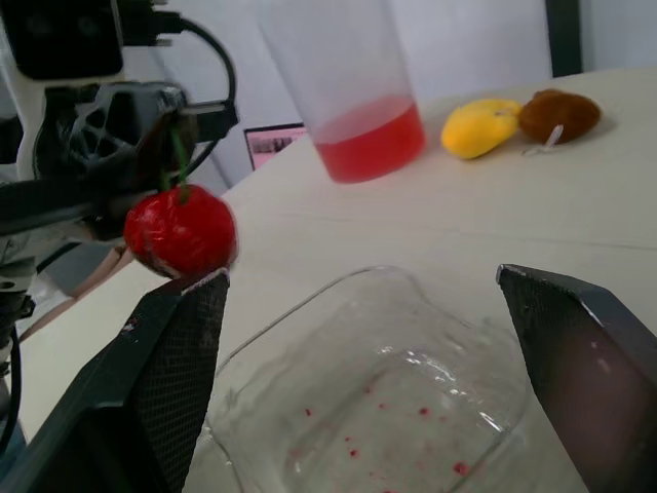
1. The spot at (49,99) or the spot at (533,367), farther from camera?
spot at (49,99)
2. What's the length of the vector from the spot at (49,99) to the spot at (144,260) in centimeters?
8.8
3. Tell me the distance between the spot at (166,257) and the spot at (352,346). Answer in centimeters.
21.6
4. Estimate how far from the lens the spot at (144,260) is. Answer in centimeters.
13.1
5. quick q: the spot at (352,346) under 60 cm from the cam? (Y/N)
Y
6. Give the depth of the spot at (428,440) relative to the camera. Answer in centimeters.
23.6
